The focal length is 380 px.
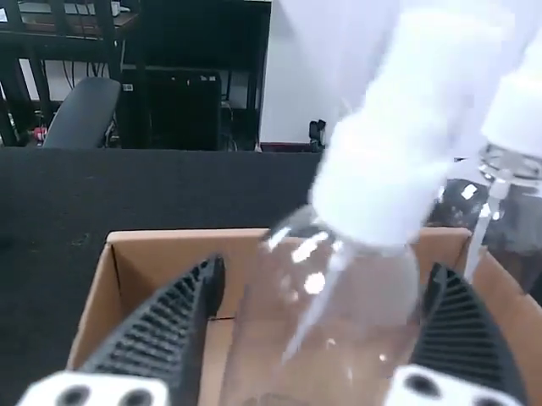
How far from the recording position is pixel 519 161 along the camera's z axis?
0.098 metres

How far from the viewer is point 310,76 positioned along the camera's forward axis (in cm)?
135.6

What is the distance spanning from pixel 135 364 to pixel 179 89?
1.374 meters

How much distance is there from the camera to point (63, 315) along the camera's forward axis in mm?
175

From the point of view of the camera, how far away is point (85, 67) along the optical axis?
4.664 ft

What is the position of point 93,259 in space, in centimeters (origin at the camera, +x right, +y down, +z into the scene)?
(-9.8, 3.0, 20.2)

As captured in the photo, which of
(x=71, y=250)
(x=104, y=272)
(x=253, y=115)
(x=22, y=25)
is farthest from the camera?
(x=253, y=115)

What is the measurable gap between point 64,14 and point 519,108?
1.205m

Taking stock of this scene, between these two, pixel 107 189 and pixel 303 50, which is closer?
pixel 107 189

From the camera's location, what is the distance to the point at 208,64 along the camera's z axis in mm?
1417

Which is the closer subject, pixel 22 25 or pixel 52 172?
pixel 52 172

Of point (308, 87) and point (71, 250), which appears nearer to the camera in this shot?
point (71, 250)

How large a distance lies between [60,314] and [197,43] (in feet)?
4.481

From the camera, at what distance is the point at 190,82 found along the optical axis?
1.357 metres

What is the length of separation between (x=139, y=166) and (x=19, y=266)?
0.329 ft

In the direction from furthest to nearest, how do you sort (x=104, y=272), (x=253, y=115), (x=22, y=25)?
(x=253, y=115), (x=22, y=25), (x=104, y=272)

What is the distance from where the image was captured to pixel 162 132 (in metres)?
1.431

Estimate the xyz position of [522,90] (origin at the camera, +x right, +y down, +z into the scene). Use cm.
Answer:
(5.9, -2.7, 9.3)

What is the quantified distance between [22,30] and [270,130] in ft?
2.751

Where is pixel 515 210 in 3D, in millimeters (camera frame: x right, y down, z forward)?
(65, 2, 106)

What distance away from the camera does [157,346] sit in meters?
0.087

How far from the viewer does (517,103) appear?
94 millimetres

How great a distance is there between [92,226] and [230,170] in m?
0.099
